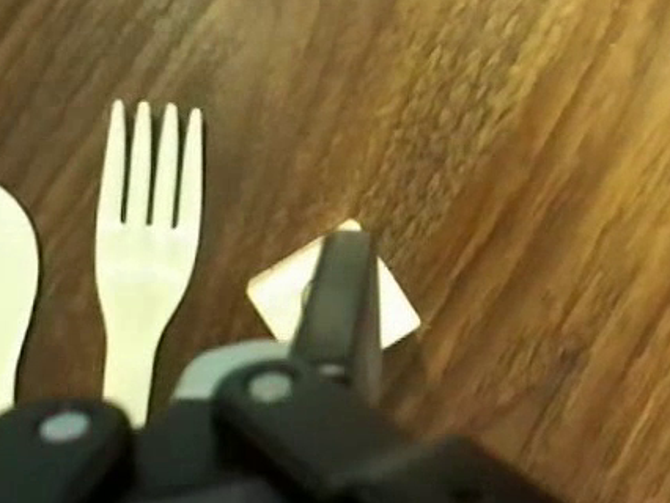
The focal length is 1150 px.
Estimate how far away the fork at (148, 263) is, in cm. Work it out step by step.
True size ≈ 2.4 cm
Endpoints: (94, 258), (193, 268)
Apparent size = sqrt((193 - 94)^2 + (268 - 258)^2) = 100 px
Distance from the camera = focal length * true size / apparent size = 1150 * 2.4 / 100 = 27.6 cm
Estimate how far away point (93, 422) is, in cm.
11.0
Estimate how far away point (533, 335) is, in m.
0.31
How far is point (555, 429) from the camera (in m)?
0.31
